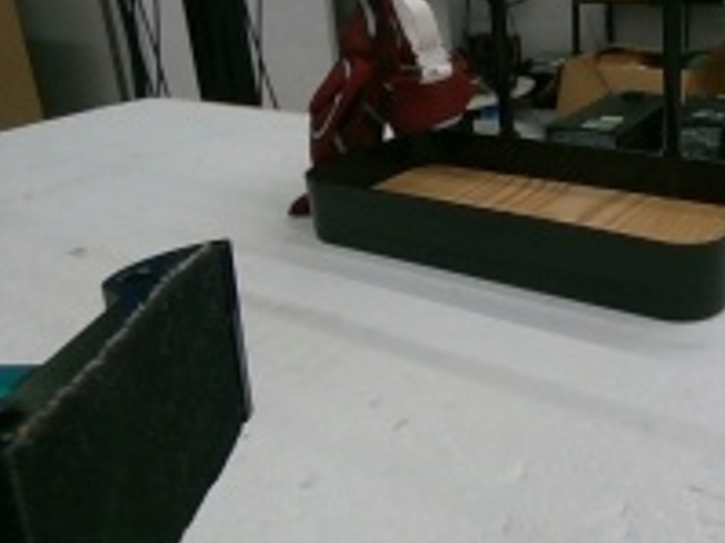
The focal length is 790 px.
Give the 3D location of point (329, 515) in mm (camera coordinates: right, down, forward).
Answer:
(-7, 60, 203)

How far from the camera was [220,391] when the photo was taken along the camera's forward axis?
0.306ft

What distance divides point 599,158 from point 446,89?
3.28 inches

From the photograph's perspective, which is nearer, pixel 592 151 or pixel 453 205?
pixel 453 205

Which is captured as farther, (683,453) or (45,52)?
(45,52)

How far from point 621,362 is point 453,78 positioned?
195mm

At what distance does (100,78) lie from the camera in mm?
2376

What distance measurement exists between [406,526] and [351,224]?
0.18 m

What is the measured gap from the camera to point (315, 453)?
22.7 cm

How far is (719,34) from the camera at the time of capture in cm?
267.8

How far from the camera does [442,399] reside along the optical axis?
242 mm

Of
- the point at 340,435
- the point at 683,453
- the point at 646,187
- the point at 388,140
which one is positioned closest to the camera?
the point at 683,453

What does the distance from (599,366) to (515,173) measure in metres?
0.17

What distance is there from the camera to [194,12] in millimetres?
1511

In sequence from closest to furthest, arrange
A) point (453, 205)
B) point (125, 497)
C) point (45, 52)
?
1. point (125, 497)
2. point (453, 205)
3. point (45, 52)

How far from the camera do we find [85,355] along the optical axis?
0.07 meters

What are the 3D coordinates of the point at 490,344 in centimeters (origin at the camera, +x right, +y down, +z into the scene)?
(4.4, 2.5, 26.8)

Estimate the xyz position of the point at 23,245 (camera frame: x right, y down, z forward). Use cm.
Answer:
(-15.8, -1.3, 41.4)

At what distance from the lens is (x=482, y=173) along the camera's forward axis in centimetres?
41.0

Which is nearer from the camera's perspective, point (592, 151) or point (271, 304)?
point (271, 304)

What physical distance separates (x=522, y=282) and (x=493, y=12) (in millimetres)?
150

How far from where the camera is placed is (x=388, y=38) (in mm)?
374

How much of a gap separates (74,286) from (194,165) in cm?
17.5
